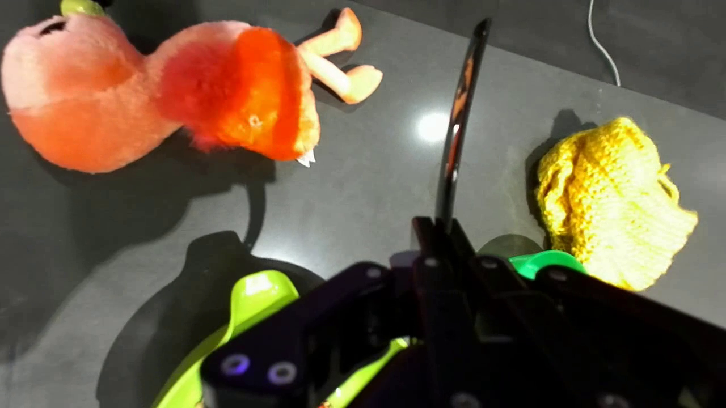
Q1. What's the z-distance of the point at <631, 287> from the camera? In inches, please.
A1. I'd estimate 17.2 in.

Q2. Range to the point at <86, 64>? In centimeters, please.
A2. 21.4 cm or so.

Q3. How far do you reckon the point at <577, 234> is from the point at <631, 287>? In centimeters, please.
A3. 10.0 cm or so.

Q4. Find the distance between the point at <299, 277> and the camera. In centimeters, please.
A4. Roughly 33.0 cm from the viewpoint.

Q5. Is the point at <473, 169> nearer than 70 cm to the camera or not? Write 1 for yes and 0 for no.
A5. 1

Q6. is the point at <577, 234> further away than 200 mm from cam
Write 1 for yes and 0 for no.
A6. 1

